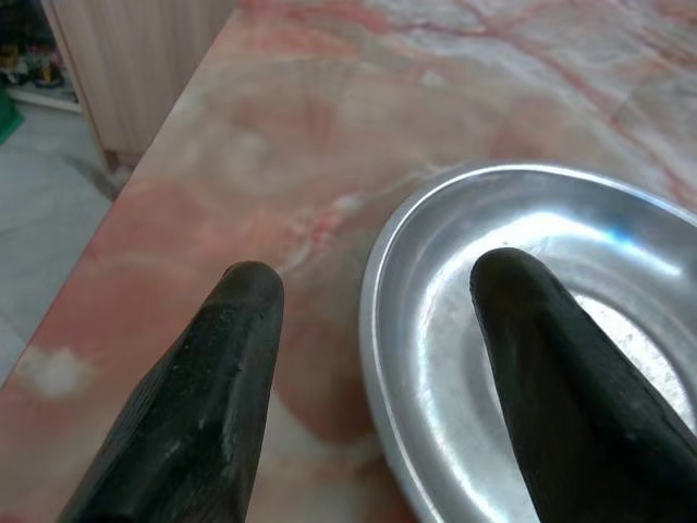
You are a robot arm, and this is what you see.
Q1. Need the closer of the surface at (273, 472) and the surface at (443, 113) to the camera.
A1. The surface at (273, 472)

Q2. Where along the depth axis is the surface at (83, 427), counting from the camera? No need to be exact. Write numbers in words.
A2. One hundred thirty-two millimetres

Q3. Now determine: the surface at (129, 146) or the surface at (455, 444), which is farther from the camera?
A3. The surface at (129, 146)

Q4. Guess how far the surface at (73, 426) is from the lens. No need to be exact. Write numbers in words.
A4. One hundred thirty-two millimetres

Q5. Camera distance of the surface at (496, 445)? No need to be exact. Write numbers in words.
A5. One hundred forty-nine millimetres

